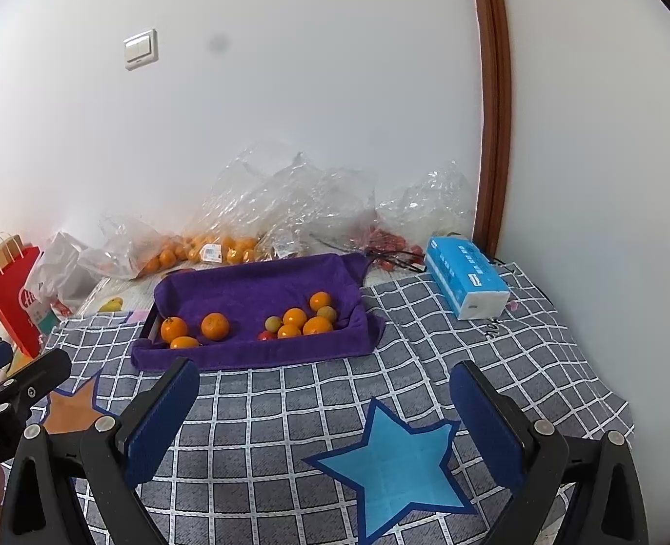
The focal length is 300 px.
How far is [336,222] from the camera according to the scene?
1.795ft

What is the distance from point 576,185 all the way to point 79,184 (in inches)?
44.23

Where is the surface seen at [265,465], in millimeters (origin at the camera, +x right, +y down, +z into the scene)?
(-68, 193, 251)

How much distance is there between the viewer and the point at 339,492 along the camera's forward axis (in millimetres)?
229

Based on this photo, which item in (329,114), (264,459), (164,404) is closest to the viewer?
(164,404)

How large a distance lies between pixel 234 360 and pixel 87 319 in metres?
0.36

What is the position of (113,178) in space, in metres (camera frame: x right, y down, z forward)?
(-0.549, -0.236, 0.573)

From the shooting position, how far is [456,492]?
0.22m

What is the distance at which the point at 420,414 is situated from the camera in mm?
297

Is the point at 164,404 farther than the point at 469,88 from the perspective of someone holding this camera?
No

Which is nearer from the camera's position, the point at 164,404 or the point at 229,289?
the point at 164,404

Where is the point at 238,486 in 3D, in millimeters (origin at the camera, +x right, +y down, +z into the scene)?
(-93, 210, 229)

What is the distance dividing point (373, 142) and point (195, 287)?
472 millimetres

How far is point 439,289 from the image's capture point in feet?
1.56

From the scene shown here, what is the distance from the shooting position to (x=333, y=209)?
547 mm

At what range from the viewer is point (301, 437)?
11.09 inches

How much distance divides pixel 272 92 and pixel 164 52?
0.28 meters

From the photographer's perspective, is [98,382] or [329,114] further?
[329,114]

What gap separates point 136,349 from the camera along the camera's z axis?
0.34 m

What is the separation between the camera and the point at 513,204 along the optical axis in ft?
1.97

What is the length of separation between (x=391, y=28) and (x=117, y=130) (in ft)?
2.17

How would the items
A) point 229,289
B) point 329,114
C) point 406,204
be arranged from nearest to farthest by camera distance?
point 229,289, point 329,114, point 406,204

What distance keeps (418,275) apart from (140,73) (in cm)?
74.4
